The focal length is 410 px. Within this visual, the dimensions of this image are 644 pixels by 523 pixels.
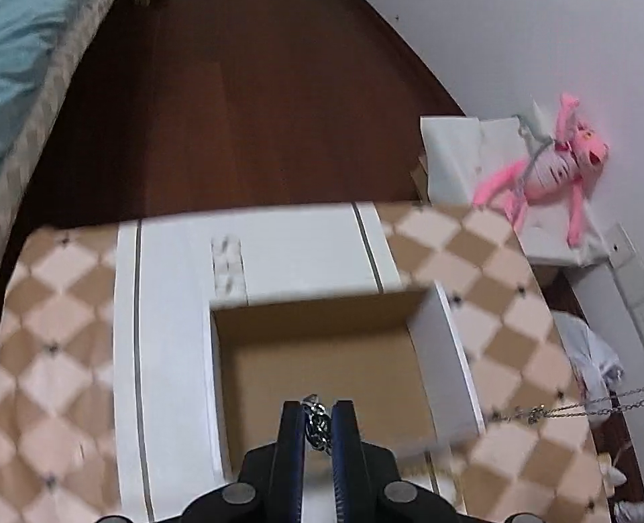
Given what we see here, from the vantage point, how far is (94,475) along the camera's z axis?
25.8cm

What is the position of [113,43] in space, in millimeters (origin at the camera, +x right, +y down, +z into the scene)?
(-892, -983, 1457)

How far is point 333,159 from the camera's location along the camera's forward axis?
1.150 metres

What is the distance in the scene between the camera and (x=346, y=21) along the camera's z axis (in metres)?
1.762

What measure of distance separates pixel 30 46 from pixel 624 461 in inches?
56.81

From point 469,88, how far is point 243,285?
1150 mm

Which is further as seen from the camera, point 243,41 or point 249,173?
point 243,41

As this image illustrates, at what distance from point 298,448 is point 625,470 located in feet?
3.362

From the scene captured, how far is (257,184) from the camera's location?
1.058m

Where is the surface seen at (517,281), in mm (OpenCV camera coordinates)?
(217, 18, 422)

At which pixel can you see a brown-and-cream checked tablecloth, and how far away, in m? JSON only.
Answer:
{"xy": [506, 333], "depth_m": 0.383}

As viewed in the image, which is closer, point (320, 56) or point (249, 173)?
point (249, 173)

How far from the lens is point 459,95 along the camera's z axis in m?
1.265

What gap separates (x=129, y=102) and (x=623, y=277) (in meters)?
1.500

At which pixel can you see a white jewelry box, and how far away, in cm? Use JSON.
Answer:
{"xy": [164, 353], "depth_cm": 32.7}

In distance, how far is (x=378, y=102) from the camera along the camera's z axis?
4.464 feet

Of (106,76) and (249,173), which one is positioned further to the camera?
(106,76)

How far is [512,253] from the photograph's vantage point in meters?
0.444

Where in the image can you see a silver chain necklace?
(580, 408)

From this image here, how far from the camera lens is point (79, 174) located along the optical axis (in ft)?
3.298
